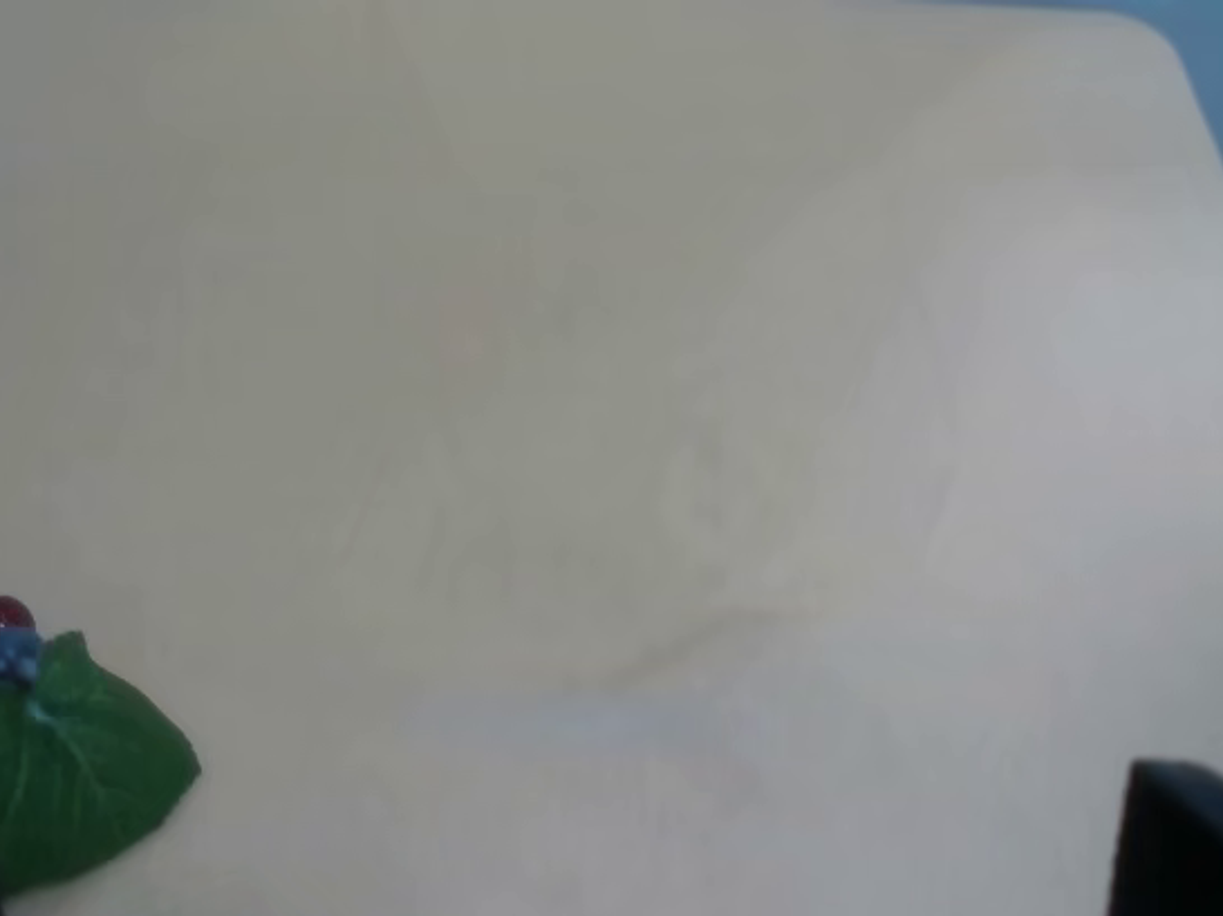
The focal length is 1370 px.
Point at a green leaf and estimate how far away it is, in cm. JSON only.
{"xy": [66, 762], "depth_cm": 35.3}
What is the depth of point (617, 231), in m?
0.52
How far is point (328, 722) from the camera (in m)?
0.40
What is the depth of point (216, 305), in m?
0.48
